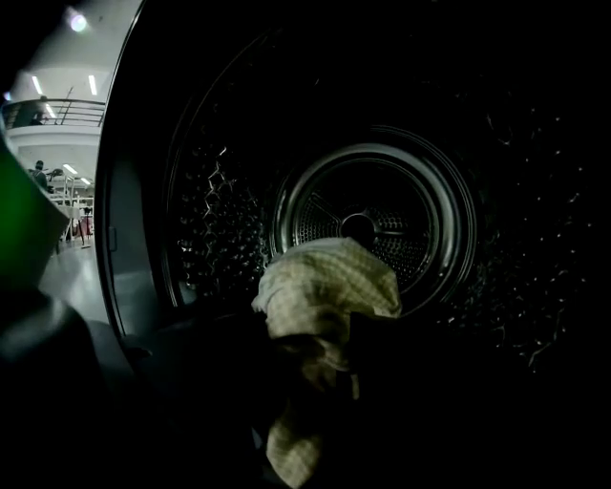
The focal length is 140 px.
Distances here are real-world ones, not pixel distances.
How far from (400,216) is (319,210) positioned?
234 mm

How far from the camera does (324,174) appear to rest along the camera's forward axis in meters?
0.421

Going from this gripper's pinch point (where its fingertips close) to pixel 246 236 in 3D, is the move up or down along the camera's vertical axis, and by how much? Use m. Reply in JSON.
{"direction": "up", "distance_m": 0.070}

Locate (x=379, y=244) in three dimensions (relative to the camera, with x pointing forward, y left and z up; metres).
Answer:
(0.360, -0.200, -0.006)

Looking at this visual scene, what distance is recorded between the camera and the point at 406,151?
283mm

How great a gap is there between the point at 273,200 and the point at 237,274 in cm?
25.9

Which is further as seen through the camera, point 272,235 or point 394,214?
point 272,235

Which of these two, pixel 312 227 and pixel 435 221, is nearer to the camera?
pixel 435 221

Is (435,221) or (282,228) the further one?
(282,228)

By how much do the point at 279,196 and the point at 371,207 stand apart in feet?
0.941

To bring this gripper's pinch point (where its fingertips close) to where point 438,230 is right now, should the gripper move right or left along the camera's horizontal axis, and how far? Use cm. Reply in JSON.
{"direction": "right", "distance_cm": 33.7}

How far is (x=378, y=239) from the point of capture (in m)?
0.361

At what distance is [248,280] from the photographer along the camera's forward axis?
0.405 meters

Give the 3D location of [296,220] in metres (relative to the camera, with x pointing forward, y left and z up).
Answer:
(0.484, 0.028, 0.074)

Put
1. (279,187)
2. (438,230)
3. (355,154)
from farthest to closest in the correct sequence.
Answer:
(279,187), (355,154), (438,230)

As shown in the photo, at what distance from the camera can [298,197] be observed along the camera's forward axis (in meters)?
0.462

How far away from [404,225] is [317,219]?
0.251 meters

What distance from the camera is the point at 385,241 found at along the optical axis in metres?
0.352

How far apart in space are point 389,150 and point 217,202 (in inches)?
18.45

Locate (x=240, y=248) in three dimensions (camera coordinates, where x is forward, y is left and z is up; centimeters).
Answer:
(40.1, 18.9, -2.0)

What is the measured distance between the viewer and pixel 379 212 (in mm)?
354

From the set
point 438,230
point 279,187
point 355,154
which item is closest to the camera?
point 438,230

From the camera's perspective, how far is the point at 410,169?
293mm

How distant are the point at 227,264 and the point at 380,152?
1.666ft

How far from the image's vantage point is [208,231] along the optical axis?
1.049ft

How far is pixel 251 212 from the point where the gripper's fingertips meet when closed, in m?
0.385

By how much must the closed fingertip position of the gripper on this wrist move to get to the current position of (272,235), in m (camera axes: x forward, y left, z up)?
(0.380, 0.103, 0.075)
